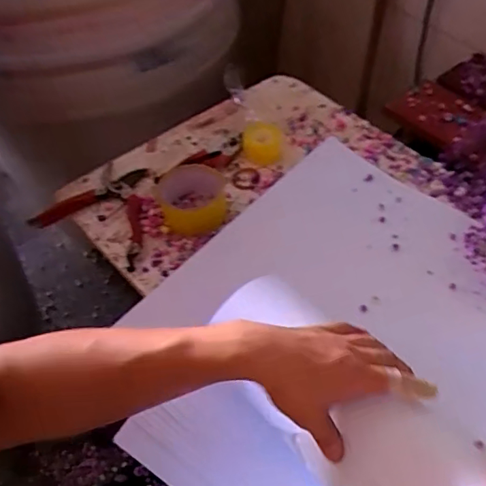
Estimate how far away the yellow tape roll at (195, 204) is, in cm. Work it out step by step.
Endpoints: (156, 200), (227, 200)
True span ~ 10.0 cm
Span in the image = 227 - 156 = 71 px
Focal length ~ 500 px
Distance from the camera = focal length * true span / span in the image = 500 * 10.0 / 71 = 70.4 cm
